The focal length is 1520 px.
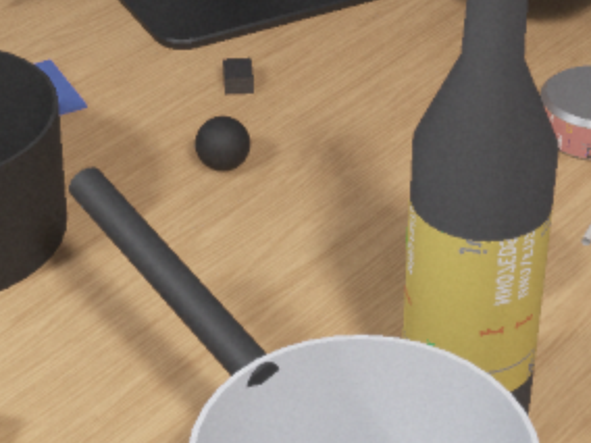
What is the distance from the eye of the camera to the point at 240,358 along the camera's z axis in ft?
2.58

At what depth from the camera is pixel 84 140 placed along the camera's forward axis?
43.97 inches

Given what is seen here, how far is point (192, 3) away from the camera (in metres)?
1.26

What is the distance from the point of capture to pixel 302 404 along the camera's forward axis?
0.82 m

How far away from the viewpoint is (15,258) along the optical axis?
38.33 inches

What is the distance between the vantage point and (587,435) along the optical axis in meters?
0.87

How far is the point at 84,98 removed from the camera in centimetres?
116.2
